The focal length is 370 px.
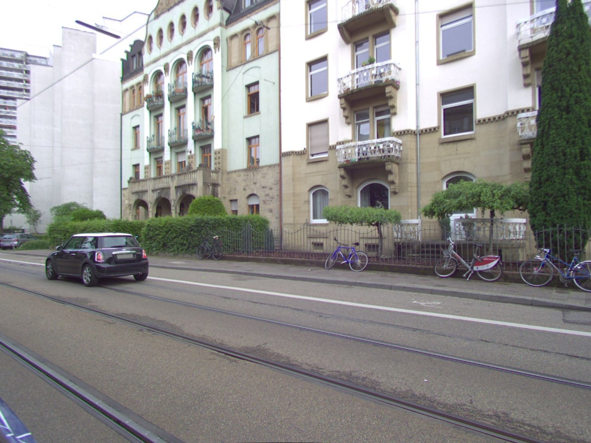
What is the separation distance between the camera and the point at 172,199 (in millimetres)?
25715

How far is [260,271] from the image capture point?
12.2m

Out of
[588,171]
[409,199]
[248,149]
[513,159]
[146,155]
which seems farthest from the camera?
[146,155]

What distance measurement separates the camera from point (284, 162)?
21835 mm

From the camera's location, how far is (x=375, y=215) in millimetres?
13807

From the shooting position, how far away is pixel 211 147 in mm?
25671

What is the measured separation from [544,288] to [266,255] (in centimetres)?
990

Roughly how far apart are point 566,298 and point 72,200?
161 feet

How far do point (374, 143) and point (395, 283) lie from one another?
9149mm

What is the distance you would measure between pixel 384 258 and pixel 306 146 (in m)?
9.20

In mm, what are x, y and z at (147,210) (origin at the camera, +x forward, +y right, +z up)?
(30663, -12480, 850)

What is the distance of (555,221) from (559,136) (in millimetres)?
2056

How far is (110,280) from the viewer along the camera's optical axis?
29.3 ft

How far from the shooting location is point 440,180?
54.7 ft

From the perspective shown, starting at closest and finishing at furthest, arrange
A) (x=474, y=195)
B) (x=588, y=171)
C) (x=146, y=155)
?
(x=588, y=171), (x=474, y=195), (x=146, y=155)

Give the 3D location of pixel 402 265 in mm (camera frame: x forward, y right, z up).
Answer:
(11316, 3262, -1315)

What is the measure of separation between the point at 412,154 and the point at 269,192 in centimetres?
902

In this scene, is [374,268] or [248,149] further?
[248,149]

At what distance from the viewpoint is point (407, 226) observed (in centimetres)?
1710

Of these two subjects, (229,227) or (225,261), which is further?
(229,227)

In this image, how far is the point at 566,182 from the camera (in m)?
9.26

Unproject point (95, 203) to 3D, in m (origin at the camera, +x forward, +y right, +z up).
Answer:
(38.76, -21.38, 1.81)
